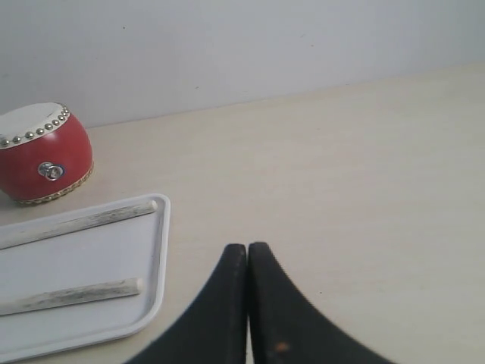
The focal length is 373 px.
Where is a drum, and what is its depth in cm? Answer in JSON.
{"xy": [45, 154], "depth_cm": 47.8}
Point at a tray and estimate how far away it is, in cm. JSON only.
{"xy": [160, 251], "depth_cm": 38.0}
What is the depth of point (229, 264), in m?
0.100
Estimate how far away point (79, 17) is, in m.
0.590
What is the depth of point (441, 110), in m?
0.525
